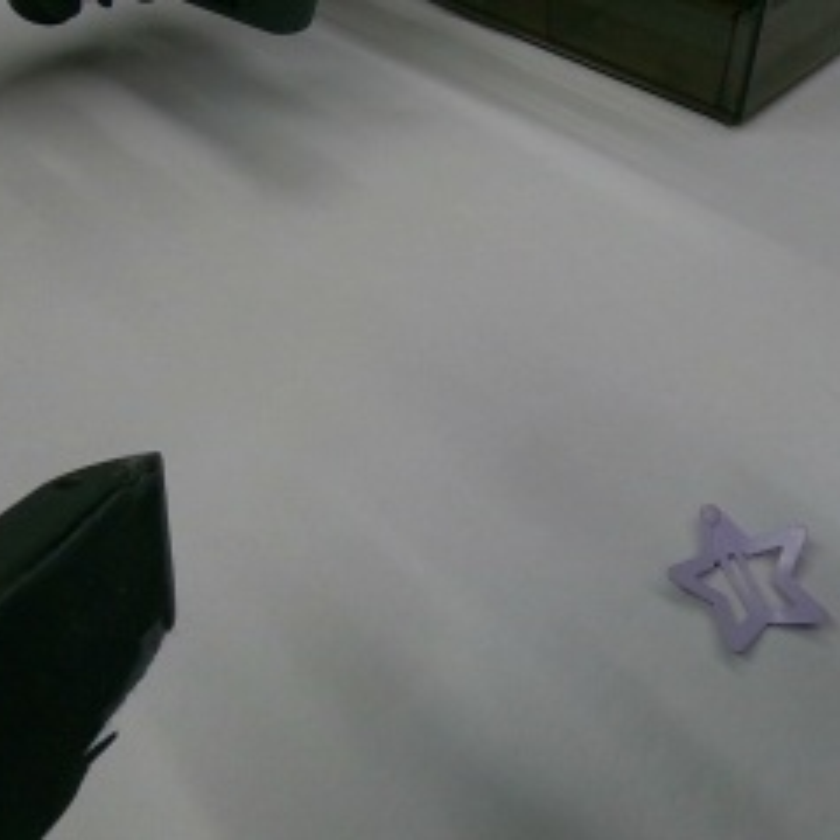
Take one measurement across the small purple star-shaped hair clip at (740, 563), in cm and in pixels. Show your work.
Actual size ~ 2.4 cm
Endpoints: (721, 514), (765, 628)
Size in pixels = sqrt((765 - 721)**2 + (628 - 514)**2) = 122 px
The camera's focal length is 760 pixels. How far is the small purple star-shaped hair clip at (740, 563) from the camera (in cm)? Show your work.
Depth = focal length * actual size / size in pixels = 760 * 2.4 / 122 = 15.0 cm
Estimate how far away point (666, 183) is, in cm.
22.1
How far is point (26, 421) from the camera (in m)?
0.190
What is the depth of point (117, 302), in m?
0.214
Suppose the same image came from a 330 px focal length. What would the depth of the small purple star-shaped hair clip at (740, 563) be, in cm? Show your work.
Depth = focal length * actual size / size in pixels = 330 * 2.4 / 122 = 6.5 cm
